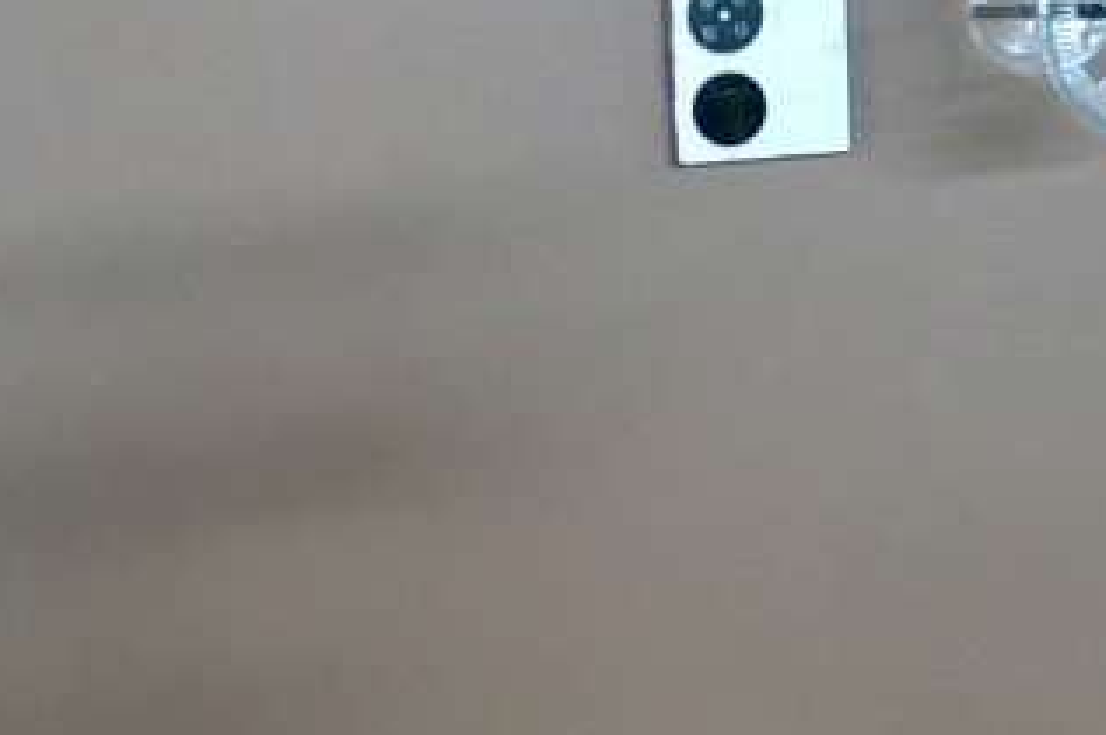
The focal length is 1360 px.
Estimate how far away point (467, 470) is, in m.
0.631
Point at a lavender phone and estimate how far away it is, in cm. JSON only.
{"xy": [754, 57], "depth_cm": 58.2}
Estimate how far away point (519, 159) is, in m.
0.597
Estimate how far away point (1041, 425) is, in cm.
61.8
